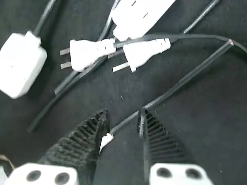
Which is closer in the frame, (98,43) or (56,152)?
(56,152)

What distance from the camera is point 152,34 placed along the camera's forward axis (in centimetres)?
13.8

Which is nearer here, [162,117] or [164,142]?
[164,142]

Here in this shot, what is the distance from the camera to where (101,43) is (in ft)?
0.45

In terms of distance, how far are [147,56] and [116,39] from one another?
0.03 meters

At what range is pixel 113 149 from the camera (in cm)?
18.3

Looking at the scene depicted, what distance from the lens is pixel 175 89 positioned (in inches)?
6.27

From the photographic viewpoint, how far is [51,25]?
15.6 cm

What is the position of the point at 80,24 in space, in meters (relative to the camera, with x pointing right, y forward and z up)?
(-0.036, 0.153, 0.057)

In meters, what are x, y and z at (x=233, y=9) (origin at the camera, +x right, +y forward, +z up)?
(0.088, 0.137, 0.063)

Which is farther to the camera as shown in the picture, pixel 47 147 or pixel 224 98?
pixel 47 147

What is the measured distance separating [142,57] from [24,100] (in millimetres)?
127

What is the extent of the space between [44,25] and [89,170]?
13.0cm

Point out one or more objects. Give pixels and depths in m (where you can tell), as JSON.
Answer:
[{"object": "white socket block", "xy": [21, 63], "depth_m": 0.152}, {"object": "thin black cable", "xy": [181, 82]}]

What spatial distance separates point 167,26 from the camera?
14.6cm

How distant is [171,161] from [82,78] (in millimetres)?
113

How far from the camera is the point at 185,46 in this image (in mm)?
148

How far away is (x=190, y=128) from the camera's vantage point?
0.550 feet
